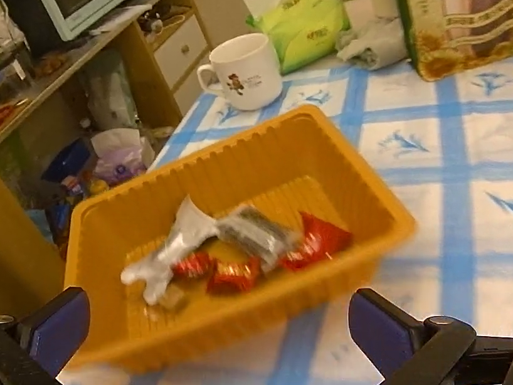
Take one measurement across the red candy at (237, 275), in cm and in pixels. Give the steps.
True span ≈ 4.5 cm
Edges: (208, 279), (260, 272)
Span in the image = √((260 − 208)² + (279 − 272)²) = 52 px
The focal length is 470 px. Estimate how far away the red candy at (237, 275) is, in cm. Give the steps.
Depth = focal length × true span / span in the image = 470 × 4.5 / 52 = 40.7 cm
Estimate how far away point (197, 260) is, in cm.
41.8
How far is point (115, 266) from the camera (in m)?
0.46
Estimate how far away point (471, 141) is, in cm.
43.1
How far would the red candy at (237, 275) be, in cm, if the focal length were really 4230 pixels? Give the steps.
Depth = focal length × true span / span in the image = 4230 × 4.5 / 52 = 366.1 cm
